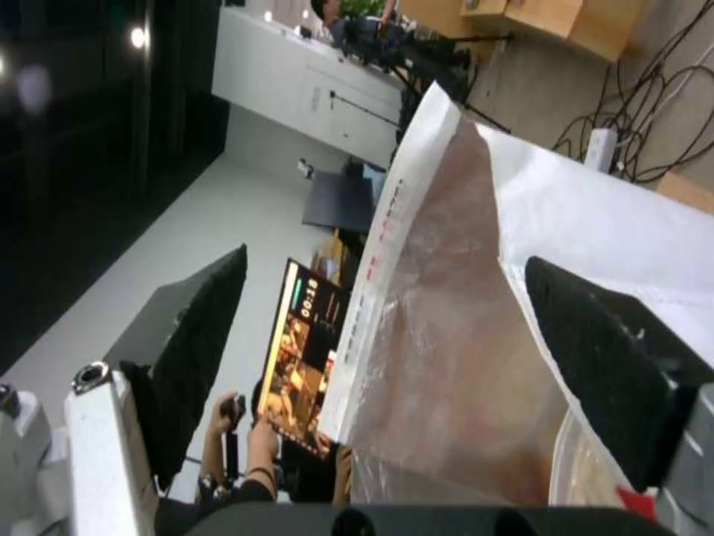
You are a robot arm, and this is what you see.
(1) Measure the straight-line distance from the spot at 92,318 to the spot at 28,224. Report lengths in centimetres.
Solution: 127.6
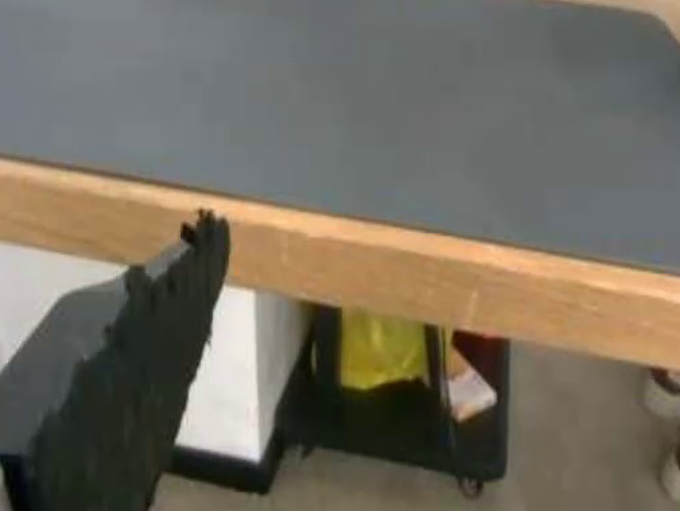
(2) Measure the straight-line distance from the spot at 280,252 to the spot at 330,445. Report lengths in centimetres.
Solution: 106.9
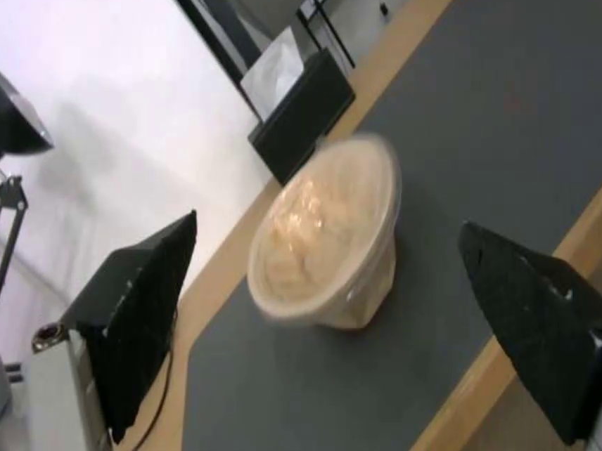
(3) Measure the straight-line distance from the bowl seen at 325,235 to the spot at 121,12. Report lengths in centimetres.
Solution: 60.2
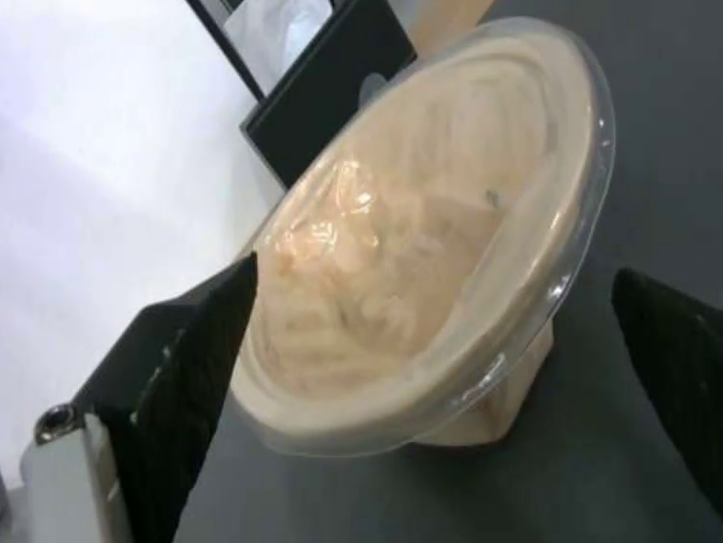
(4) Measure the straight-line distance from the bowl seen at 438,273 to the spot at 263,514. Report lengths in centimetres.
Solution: 14.1
